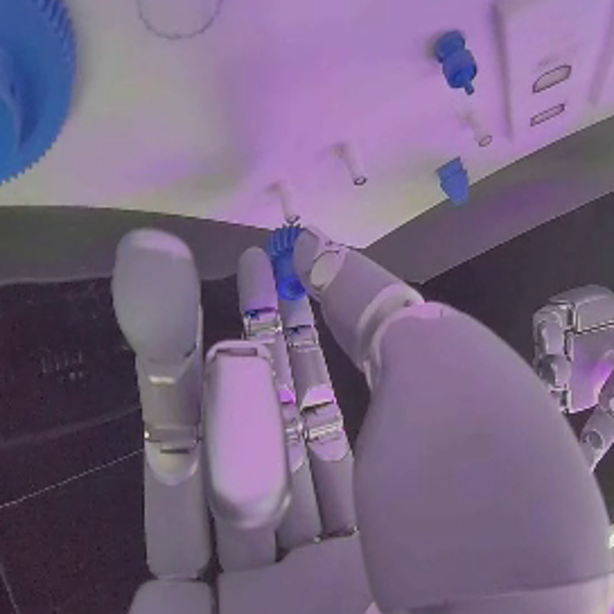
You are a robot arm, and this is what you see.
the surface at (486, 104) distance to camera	144 millimeters
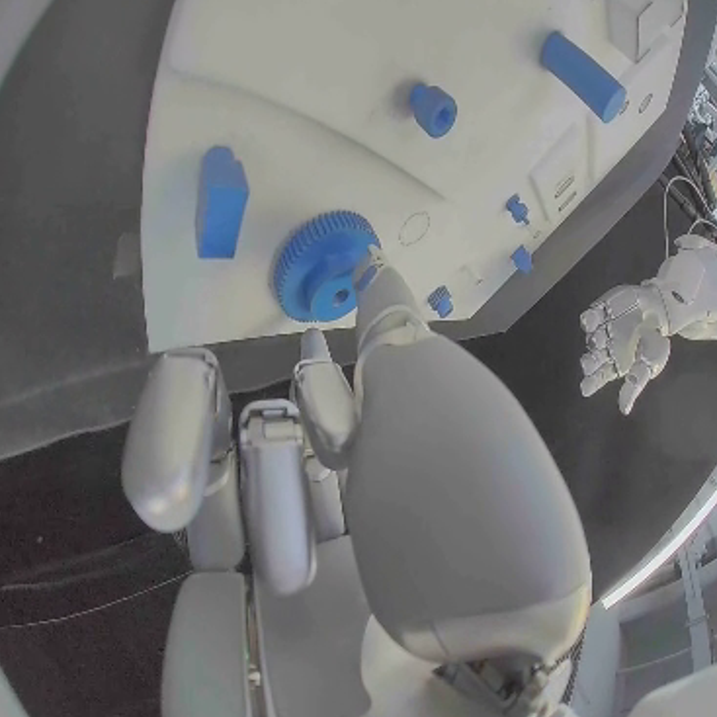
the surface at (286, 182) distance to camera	96 millimeters
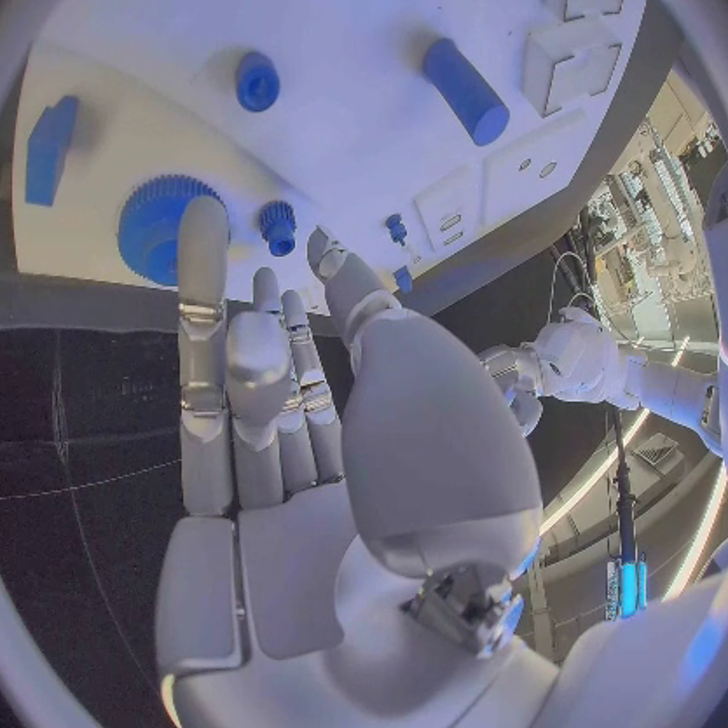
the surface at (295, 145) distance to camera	81 millimeters
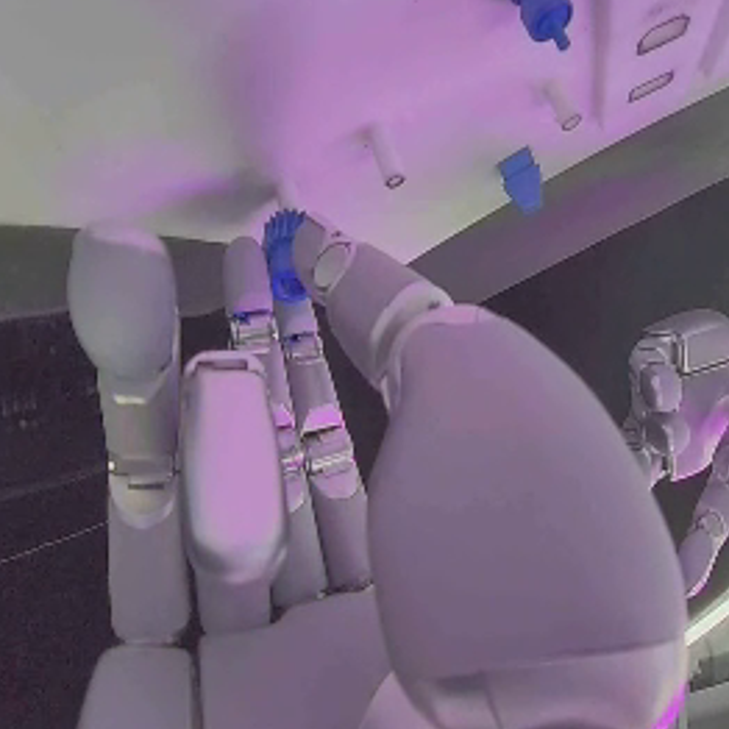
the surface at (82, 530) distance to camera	518 millimeters
